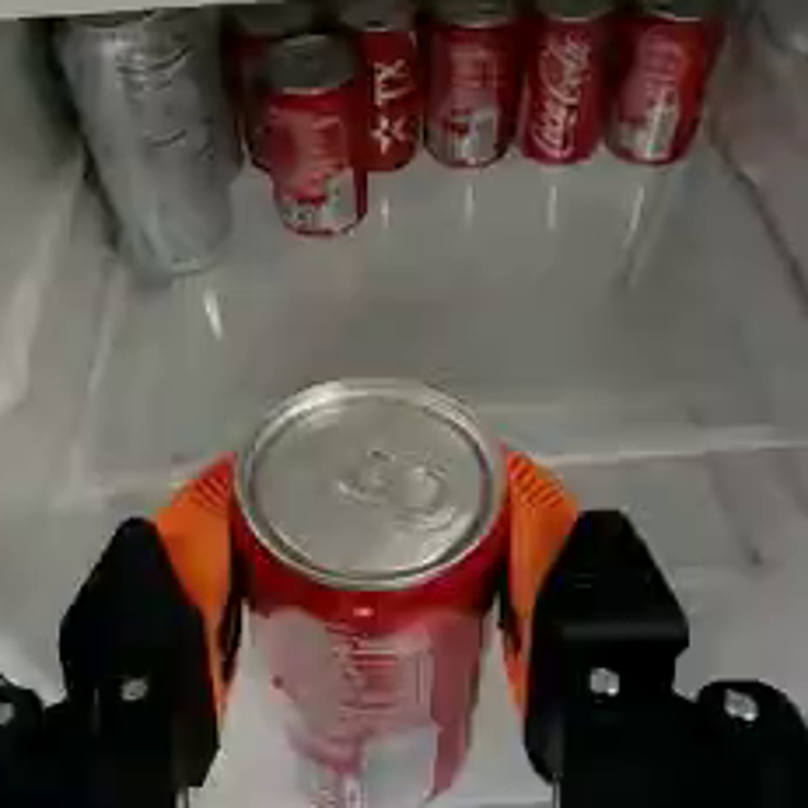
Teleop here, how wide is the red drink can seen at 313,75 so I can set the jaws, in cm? 5.4 cm
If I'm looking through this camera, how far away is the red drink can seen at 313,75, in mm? 428 mm
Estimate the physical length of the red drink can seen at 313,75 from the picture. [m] 0.106 m
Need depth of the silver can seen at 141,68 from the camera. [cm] 37.7 cm
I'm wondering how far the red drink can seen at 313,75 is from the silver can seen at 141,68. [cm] 9.1 cm
